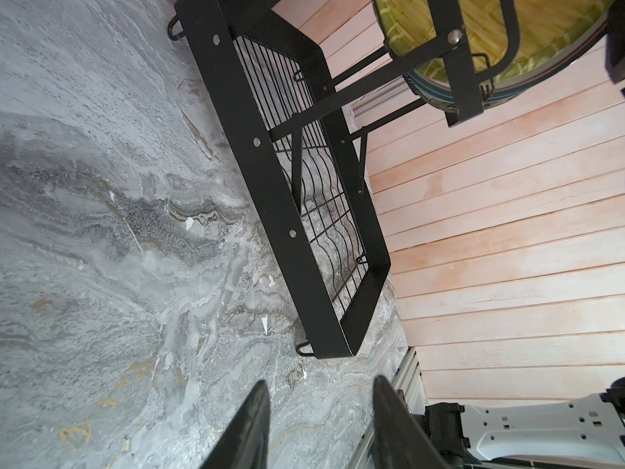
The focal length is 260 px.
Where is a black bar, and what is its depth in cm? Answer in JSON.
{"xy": [436, 46], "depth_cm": 19.1}
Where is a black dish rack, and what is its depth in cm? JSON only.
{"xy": [327, 231], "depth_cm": 44.6}
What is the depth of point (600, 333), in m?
0.625
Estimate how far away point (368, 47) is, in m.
0.653
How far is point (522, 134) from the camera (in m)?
0.676
